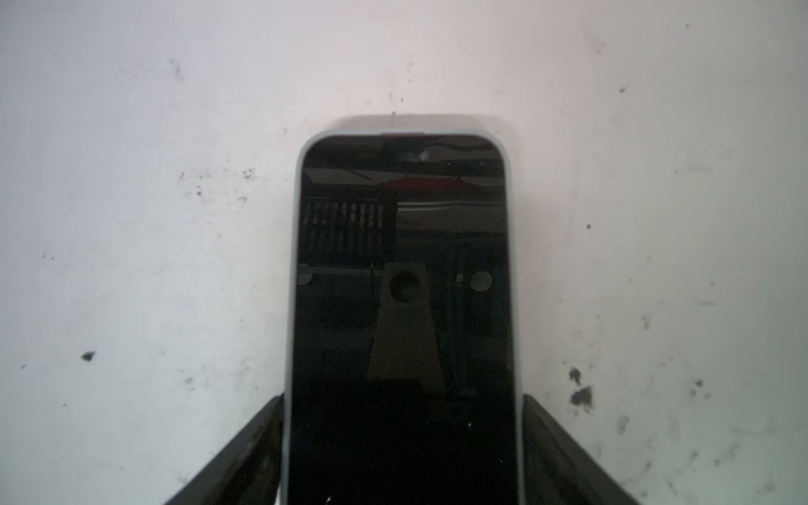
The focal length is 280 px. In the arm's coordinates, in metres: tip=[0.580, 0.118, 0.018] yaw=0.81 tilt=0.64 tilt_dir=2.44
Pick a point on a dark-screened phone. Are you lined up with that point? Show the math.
Dark-screened phone: pixel (402, 262)
Where the gripper would land if lowered straight down: (399, 410)
Error right in the image ≈ 0.001 m
Error up in the image ≈ 0.045 m
Image right, in the arm's axes = (cos(yaw), sin(yaw)) = (cos(0.81), sin(0.81)) = (0.689, 0.724)
Image up, in the arm's axes = (-sin(yaw), cos(yaw)) = (-0.724, 0.689)
Move = error right × image right + error up × image up = 0.001 × (0.689, 0.724) + 0.045 × (-0.724, 0.689) = (-0.032, 0.032) m
Goal = tip + move = (0.580, 0.118) + (-0.032, 0.032) = (0.548, 0.150) m
Length of the move = √((-0.032)² + 0.032²) = 0.045 m
Lined up (within 0.02 m)? 0.045 ≥ 0.02, so no
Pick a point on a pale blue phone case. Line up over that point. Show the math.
Pale blue phone case: pixel (296, 262)
Where the gripper would land if lowered straight down: (399, 410)
Error right in the image ≈ -0.033 m
Error up in the image ≈ 0.045 m
Image right, in the arm's axes = (cos(yaw), sin(yaw)) = (cos(0.81), sin(0.81)) = (0.689, 0.724)
Image up, in the arm's axes = (-sin(yaw), cos(yaw)) = (-0.724, 0.689)
Move = error right × image right + error up × image up = -0.033 × (0.689, 0.724) + 0.045 × (-0.724, 0.689) = (-0.055, 0.007) m
Goal = tip + move = (0.580, 0.118) + (-0.055, 0.007) = (0.525, 0.125) m
Length of the move = √((-0.055)² + 0.007²) = 0.055 m
Lined up before the move (within 0.02 m)? 0.055 ≥ 0.02, so no
